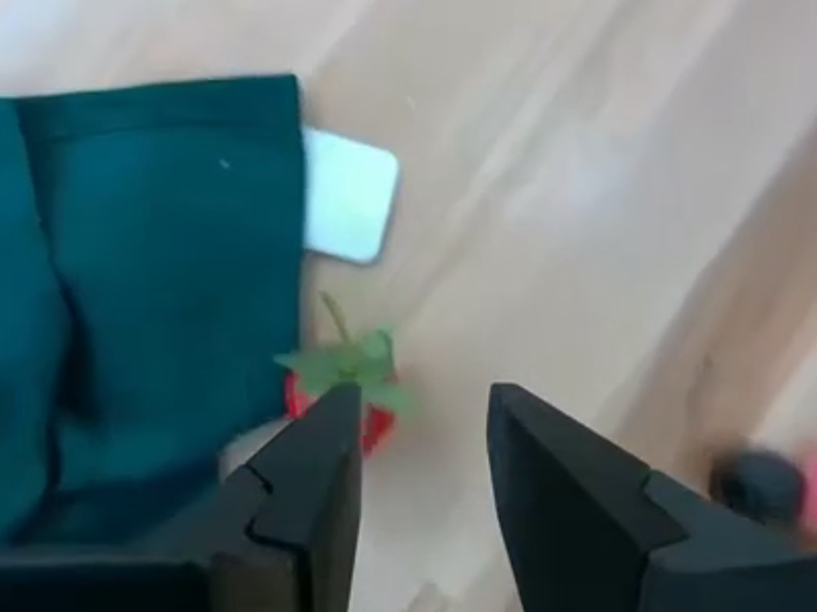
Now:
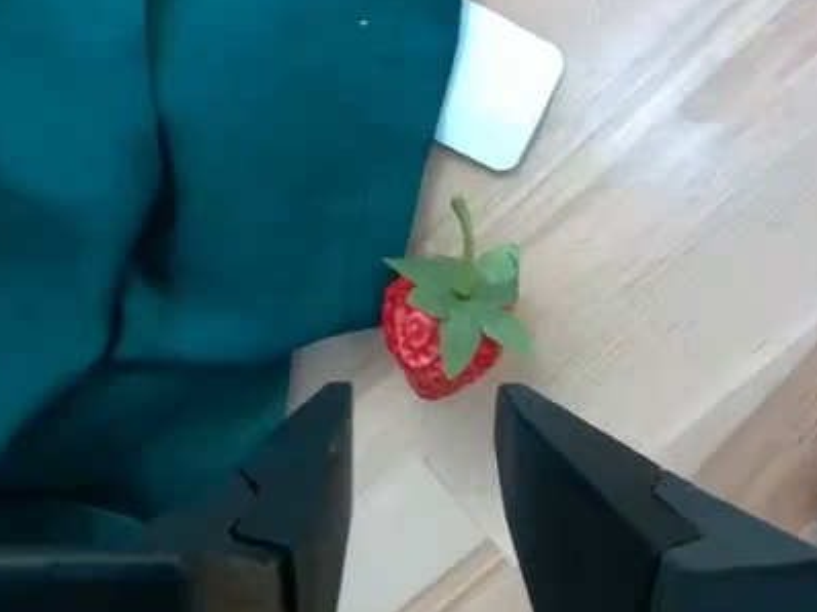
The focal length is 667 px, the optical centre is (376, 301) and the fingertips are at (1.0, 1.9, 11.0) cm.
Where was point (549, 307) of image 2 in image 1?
[431, 366]
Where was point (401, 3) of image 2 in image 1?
[252, 143]
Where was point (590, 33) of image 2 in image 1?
[414, 135]
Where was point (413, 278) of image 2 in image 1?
[298, 369]
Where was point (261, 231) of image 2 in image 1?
[168, 355]
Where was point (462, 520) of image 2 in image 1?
[401, 574]
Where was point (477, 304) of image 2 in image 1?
[363, 378]
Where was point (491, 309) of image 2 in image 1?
[375, 381]
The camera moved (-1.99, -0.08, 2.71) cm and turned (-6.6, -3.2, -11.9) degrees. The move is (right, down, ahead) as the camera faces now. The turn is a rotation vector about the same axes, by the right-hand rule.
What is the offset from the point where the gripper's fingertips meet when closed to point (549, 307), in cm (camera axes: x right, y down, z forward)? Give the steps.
Match in image 1: (431, 366)
Lens distortion: small
Corrected for the turn = (431, 366) rotated by (6.6, 3.2, 11.9) degrees = (461, 303)
Shift in x = 461 - 549 = -88 px
Pixels from centre = 461 - 376 = 85 px
Depth = (focal length * move right - pixels from centre * move ahead) / shift = (667 * (-1.99) - 85 * 2.71) / (-88) = (-1327.33 - 230.35) / (-88) = -1557.68 / (-88) = 17.7 cm
Right of the camera = (x - centre x) * depth / focal length = (549 - 376) * 17.7 / 667 = 4.6 cm
Down from the camera = (y - centre y) * depth / focal length = (307 - 301) * 17.7 / 667 = 0.2 cm
Offset = (right, down, depth) - fingertips = (4.6, 0.2, 17.7) - (1.0, 1.9, 11.0) = (3.6, -1.7, 6.7) cm
Between the fingers? no
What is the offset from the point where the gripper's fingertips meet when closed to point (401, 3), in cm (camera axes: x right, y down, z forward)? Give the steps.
Match in image 1: (252, 143)
Lens distortion: small
Corrected for the turn = (252, 143) rotated by (6.6, 3.2, 11.9) degrees = (330, 42)
Shift in x = 330 - 401 = -71 px
Pixels from centre = 330 - 376 = -46 px
Depth = (focal length * move right - pixels from centre * move ahead) / shift = (667 * (-1.99) - (-46) * 2.71) / (-71) = (-1327.33 - (-124.66)) / (-71) = -1202.67 / (-71) = 16.9 cm
Right of the camera = (x - centre x) * depth / focal length = (401 - 376) * 16.9 / 667 = 0.6 cm
Down from the camera = (y - centre y) * depth / focal length = (3 - 301) * 16.9 / 667 = -7.6 cm
Offset = (right, down, depth) - fingertips = (0.6, -7.6, 16.9) - (1.0, 1.9, 11.0) = (-0.4, -9.5, 5.9) cm
Between the fingers? no
